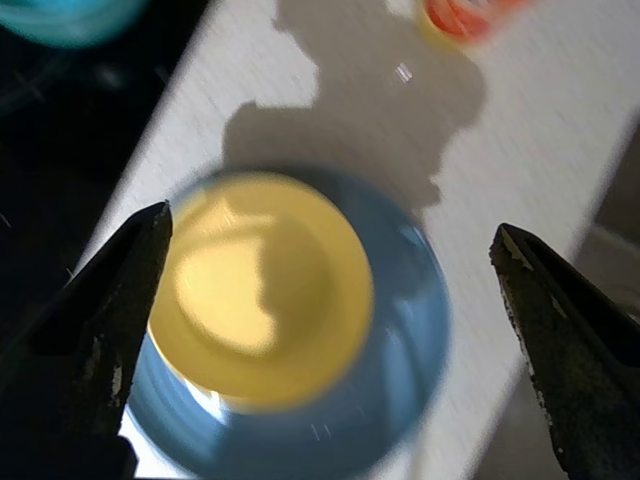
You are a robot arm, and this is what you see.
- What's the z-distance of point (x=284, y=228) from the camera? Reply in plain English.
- It's 27.8 cm away.
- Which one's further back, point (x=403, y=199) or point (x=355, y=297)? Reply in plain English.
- Point (x=403, y=199), it's more distant.
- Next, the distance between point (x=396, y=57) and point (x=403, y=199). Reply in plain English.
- roughly 9.3 cm
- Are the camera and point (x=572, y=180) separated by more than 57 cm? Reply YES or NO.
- NO.
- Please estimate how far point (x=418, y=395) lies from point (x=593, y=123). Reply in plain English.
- approx 22.5 cm
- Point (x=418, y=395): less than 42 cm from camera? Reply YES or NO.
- YES.
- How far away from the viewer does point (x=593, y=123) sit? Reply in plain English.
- Close to 34.0 cm.
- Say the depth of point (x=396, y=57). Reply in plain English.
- Roughly 31.0 cm from the viewpoint.
